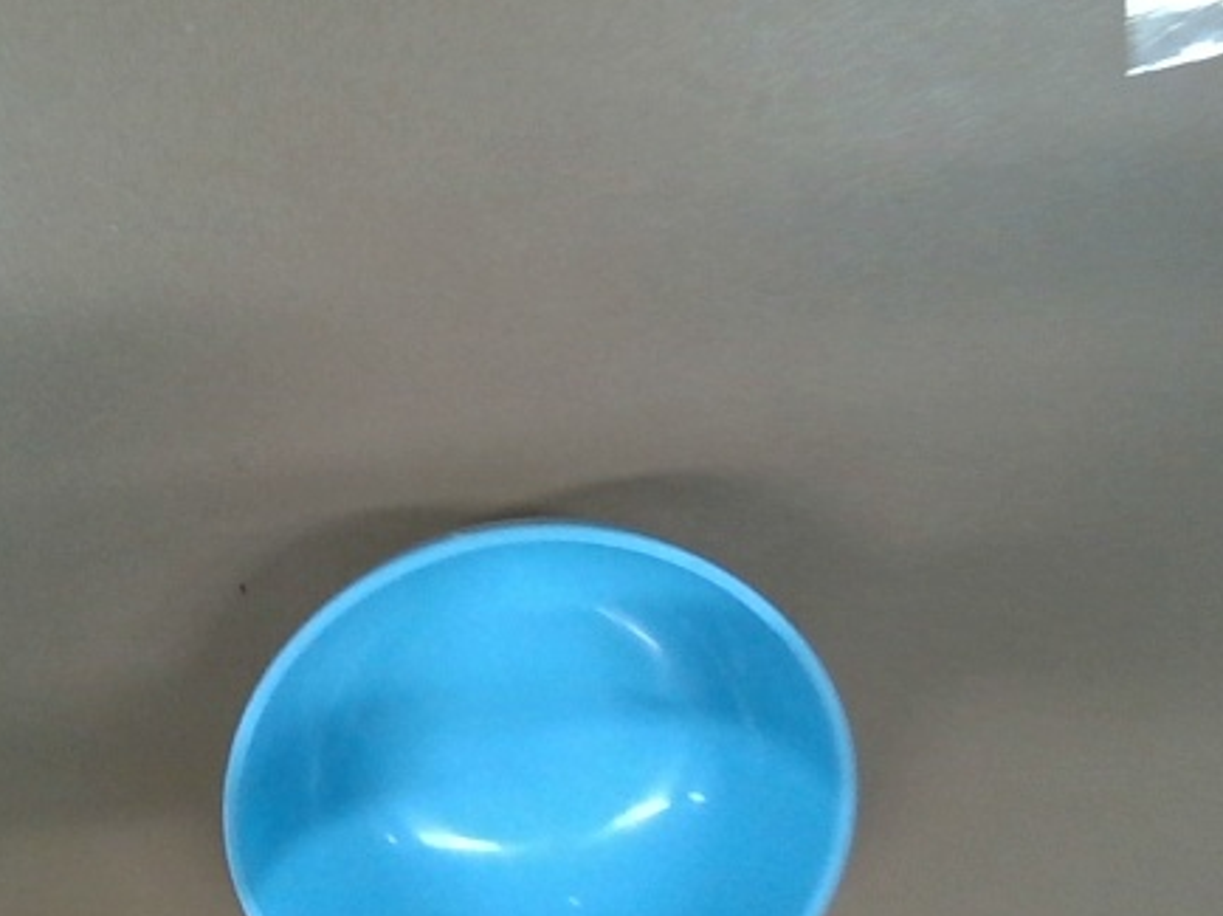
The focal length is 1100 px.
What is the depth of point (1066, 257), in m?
0.254
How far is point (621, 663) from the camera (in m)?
0.270
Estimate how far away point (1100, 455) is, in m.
0.270
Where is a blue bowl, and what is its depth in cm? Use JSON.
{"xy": [545, 765], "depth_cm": 28.0}
